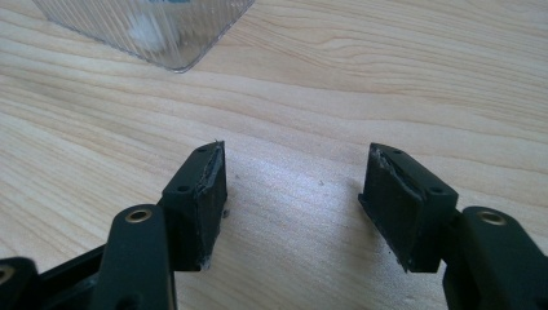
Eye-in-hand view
Operator: From this vantage point, how far off is the spot at column 303, row 282, in cm?
Robot: Roughly 9.3 centimeters
Operator: what is distance of the spot at column 206, row 271 to the camera
In cm, please.
Robot: Roughly 9.5 centimeters
Operator: Checking: how far is the spot at column 256, row 159 from my camera right now, in cm?
Robot: Roughly 11.6 centimeters
Operator: Depth reading at the spot at column 363, row 242, in cm?
Robot: Roughly 10.0 centimeters
Operator: is the spot at column 75, row 105 closer than 7 centimeters to the camera
Robot: No
Operator: What's the camera depth reading for the spot at column 427, row 98, in cm?
Robot: Roughly 13.2 centimeters
Operator: The spot at column 34, row 72 — depth, in cm?
Robot: Roughly 13.9 centimeters
Operator: Q: distance between the spot at column 303, row 282 and the spot at column 427, row 98, in cm?
Robot: Roughly 10.2 centimeters
